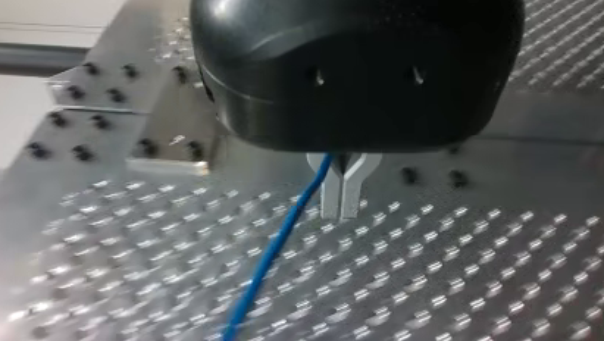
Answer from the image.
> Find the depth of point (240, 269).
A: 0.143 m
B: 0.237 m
B
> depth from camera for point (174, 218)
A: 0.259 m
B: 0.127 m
A
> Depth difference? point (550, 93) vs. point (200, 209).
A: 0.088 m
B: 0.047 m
A
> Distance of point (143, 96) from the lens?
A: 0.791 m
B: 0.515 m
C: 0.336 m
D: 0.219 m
C
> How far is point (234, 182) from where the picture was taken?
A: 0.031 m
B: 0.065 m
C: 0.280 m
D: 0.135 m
C
